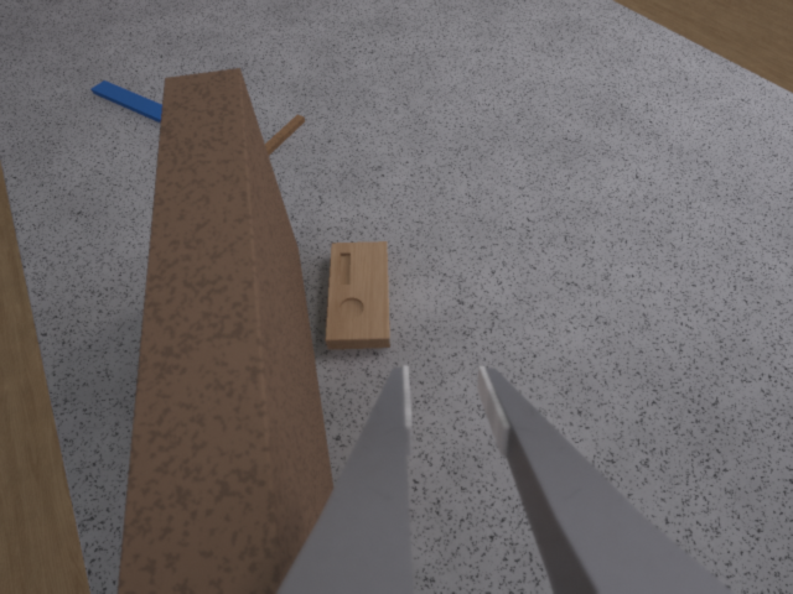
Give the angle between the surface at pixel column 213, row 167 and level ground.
0 deg

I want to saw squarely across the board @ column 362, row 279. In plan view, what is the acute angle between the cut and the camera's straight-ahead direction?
88 deg

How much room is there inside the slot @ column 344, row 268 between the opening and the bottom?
0.4 cm

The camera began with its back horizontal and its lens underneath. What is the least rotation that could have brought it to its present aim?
32 deg

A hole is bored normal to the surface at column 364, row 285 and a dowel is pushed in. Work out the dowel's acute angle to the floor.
90 deg

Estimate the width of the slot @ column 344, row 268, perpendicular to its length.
0.8 cm

